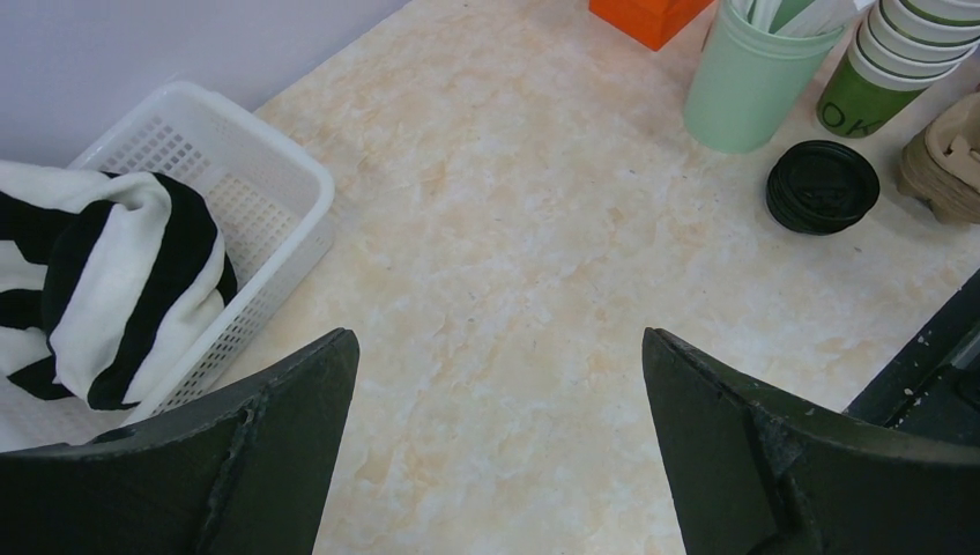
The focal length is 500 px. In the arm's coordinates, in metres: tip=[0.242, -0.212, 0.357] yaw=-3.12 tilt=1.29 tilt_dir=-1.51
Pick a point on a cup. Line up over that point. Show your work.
Cup: at (757, 68)
Where the gripper would land: (542, 449)
Gap right in the picture ~ 0.207 m
Gap up in the picture ~ 0.309 m
Picture right, in the arm's axes = (cos(yaw), sin(yaw)) = (cos(-3.12), sin(-3.12)) = (-1.000, -0.022)
Picture up, in the arm's axes = (-sin(yaw), cos(yaw)) = (0.022, -1.000)
Move = gap right * picture right + gap up * picture up = 0.207 * (-1.000, -0.022) + 0.309 * (0.022, -1.000) = (-0.200, -0.314) m
New position = tip + move = (0.242, -0.212) + (-0.200, -0.314) = (0.042, -0.526) m
Length of the move = sqrt((-0.200)**2 + (-0.314)**2) = 0.372 m
Lined up already (within 0.02 m)? 0.372 >= 0.02, so no
